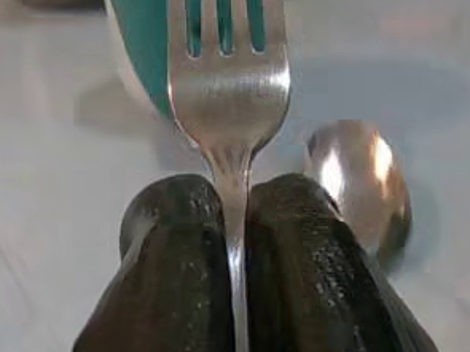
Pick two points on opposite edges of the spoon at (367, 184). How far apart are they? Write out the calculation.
Physical size ≈ 5.1 cm
Opposite edges: (320, 126), (409, 235)
Size in the image = √((409 - 320)² + (235 - 126)²) = 141 px
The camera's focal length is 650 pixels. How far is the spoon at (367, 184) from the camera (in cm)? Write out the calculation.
Distance from the camera = focal length · physical size / size in the image = 650 · 5.1 / 141 = 23.5 cm
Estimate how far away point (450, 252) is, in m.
0.210
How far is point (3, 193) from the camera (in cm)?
27.6
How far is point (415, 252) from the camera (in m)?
0.212
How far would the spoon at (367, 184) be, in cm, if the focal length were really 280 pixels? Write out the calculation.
Distance from the camera = focal length · physical size / size in the image = 280 · 5.1 / 141 = 10.1 cm
